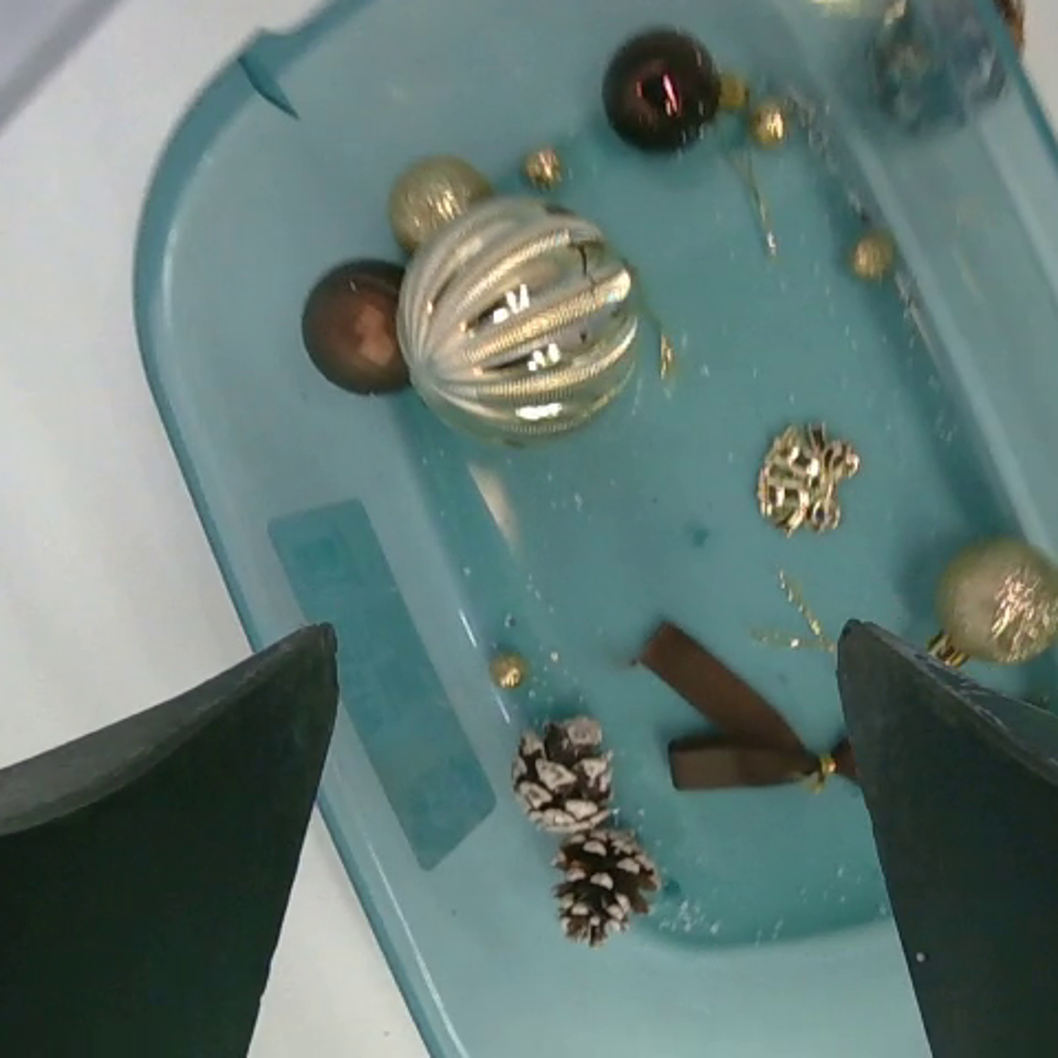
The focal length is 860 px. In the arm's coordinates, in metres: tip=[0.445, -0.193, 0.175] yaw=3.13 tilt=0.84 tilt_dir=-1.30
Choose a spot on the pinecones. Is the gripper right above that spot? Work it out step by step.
Pinecones: at (565, 774)
Going straight down, the gripper lands at: (730, 548)
Offset right in the picture: about -0.056 m
Offset up in the picture: about -0.082 m
Picture right, in the arm's axes = (cos(yaw), sin(yaw)) = (cos(3.13), sin(3.13)) = (-1.000, 0.012)
Picture up, in the arm's axes = (-sin(yaw), cos(yaw)) = (-0.012, -1.000)
Move = offset right * picture right + offset up * picture up = -0.056 * (-1.000, 0.012) + (-0.082) * (-0.012, -1.000) = (0.057, 0.081) m
Target = tip + move = (0.445, -0.193) + (0.057, 0.081) = (0.502, -0.112) m
Length of the move = sqrt(0.057^2 + 0.081^2) = 0.099 m
Lined up (within 0.02 m)? 0.099 >= 0.02, so no
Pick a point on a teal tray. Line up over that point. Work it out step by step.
Teal tray: at (217, 419)
Going straight down, the gripper lands at: (730, 548)
Offset right in the picture: about -0.150 m
Offset up in the picture: about 0.044 m
Picture right, in the arm's axes = (cos(yaw), sin(yaw)) = (cos(3.13), sin(3.13)) = (-1.000, 0.012)
Picture up, in the arm's axes = (-sin(yaw), cos(yaw)) = (-0.012, -1.000)
Move = offset right * picture right + offset up * picture up = -0.150 * (-1.000, 0.012) + 0.044 * (-0.012, -1.000) = (0.149, -0.046) m
Target = tip + move = (0.445, -0.193) + (0.149, -0.046) = (0.594, -0.239) m
Length of the move = sqrt(0.149^2 + (-0.046)^2) = 0.156 m
Lined up already (within 0.02 m)? 0.156 >= 0.02, so no
